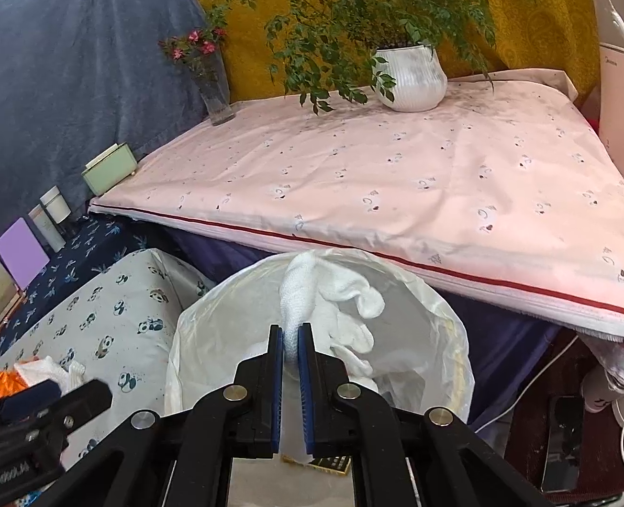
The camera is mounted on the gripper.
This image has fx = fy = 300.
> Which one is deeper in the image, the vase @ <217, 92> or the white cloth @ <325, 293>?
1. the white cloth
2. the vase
2.
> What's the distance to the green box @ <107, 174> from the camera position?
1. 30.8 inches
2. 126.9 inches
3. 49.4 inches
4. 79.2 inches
1.
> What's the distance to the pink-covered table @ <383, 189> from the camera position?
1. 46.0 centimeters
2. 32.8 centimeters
2.
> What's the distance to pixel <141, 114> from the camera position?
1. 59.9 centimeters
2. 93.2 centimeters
2.
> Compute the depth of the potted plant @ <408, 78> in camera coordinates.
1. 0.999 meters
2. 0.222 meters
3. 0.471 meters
3.
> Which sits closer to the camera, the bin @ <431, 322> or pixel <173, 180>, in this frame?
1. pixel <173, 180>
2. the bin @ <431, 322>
2.
